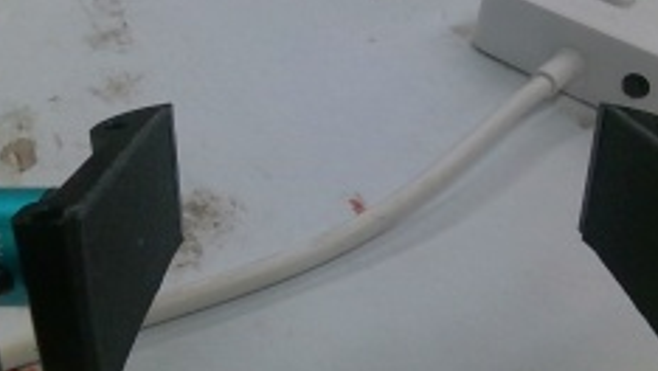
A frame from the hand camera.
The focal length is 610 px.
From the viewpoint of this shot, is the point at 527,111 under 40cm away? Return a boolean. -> True
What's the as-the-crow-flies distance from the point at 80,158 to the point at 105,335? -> 13.7cm.
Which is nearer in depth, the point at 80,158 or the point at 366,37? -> The point at 80,158.
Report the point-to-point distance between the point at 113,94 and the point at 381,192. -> 10.8cm.
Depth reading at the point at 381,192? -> 19.3cm.
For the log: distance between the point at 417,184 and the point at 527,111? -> 5.2cm.
